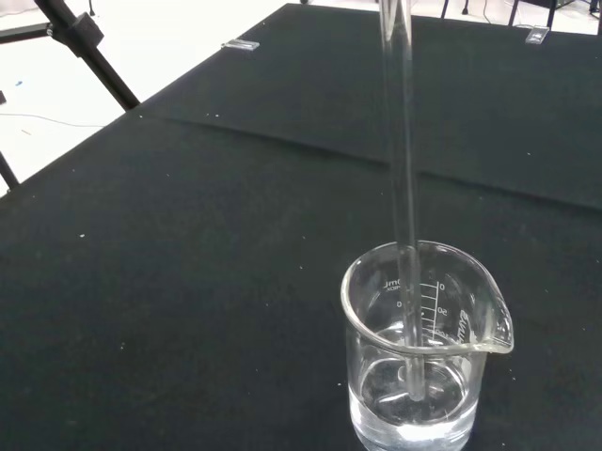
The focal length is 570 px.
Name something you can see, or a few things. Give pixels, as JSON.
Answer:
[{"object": "thin clear glass rod", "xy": [403, 169]}]

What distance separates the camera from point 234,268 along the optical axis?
414mm

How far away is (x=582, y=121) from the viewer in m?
0.529

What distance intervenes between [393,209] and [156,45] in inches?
95.81

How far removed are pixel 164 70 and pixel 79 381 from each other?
2233 millimetres

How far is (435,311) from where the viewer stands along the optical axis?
0.980ft

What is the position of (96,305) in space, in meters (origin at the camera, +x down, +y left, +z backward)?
(0.054, 0.142, -0.396)

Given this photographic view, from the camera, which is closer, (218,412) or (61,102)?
(218,412)

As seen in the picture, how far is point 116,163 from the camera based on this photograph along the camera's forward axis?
21.03 inches

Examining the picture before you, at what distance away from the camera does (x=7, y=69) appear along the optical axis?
2339 mm

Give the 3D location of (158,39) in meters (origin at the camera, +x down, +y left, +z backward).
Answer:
(-0.864, 0.670, -2.672)

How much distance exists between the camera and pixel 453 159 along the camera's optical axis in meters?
0.498

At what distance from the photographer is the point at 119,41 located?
2685 millimetres

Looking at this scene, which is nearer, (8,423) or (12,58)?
(8,423)

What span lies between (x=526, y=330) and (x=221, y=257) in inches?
8.36

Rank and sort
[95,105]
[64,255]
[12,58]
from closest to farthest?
[64,255], [95,105], [12,58]

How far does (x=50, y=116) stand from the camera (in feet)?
6.553
